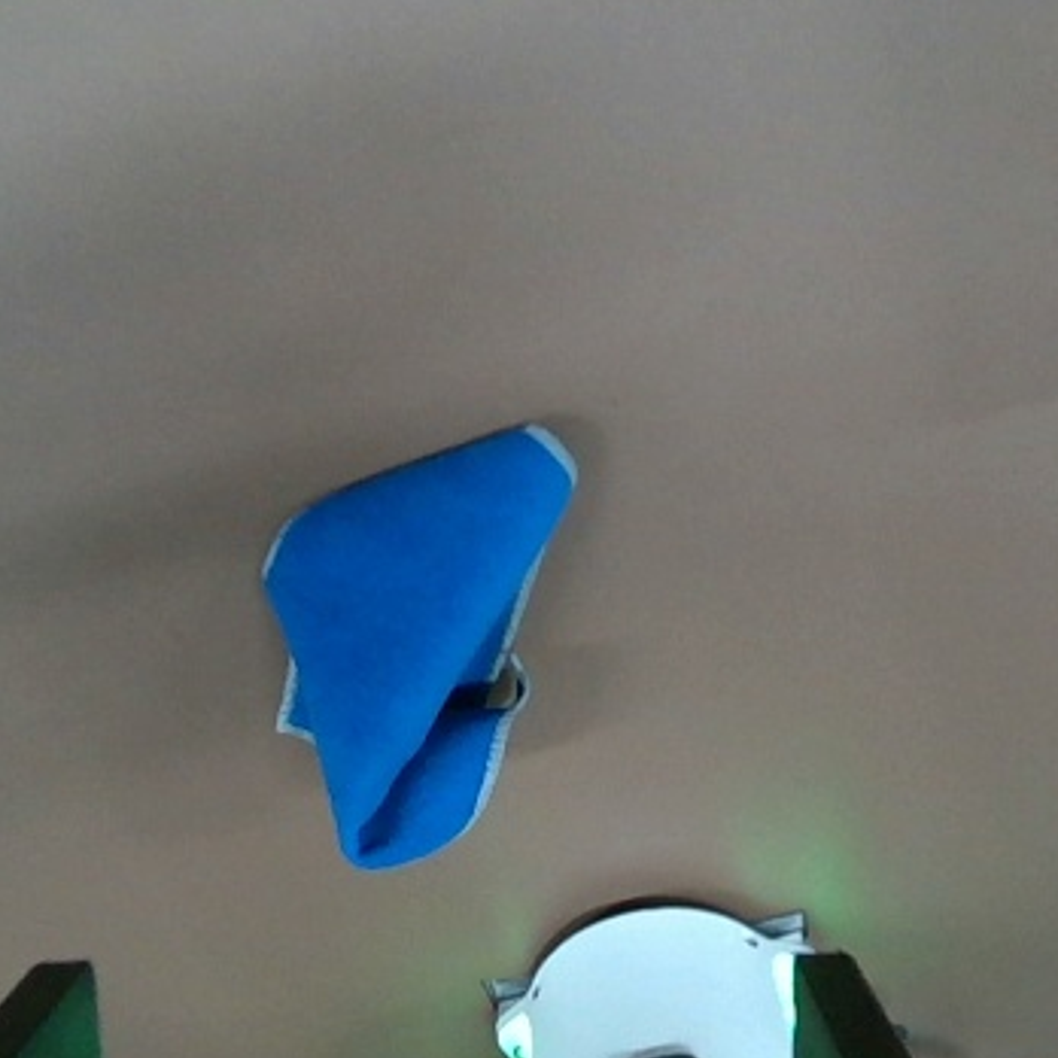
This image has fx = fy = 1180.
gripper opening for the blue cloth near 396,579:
11.8 cm
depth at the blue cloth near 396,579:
48.8 cm
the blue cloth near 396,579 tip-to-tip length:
17.1 cm
